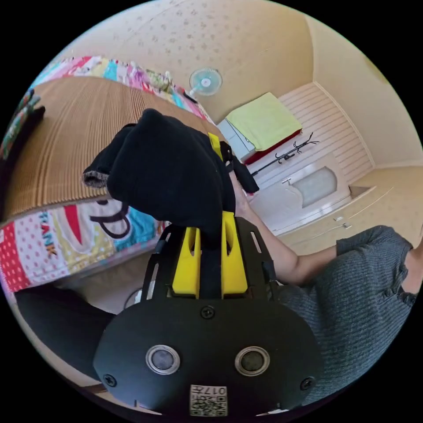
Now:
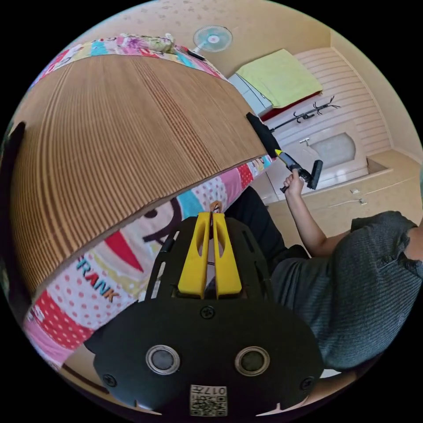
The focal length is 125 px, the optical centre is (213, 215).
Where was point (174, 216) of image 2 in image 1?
[121, 210]
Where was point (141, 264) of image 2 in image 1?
[82, 237]
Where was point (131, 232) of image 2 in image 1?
[83, 209]
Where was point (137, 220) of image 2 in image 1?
[91, 202]
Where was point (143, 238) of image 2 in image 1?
[90, 217]
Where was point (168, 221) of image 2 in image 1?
[115, 212]
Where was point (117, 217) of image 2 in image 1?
[79, 196]
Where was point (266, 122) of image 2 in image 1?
[250, 166]
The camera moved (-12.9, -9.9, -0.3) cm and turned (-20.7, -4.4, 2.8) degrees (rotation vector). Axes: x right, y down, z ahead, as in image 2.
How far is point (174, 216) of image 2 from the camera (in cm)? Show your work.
Match in image 1: (121, 210)
Lens distortion: too large to triangulate
Estimated depth: about 26.2 cm
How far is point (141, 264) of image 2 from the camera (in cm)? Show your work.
Match in image 1: (82, 237)
Lens distortion: too large to triangulate
Estimated depth: about 20.1 cm
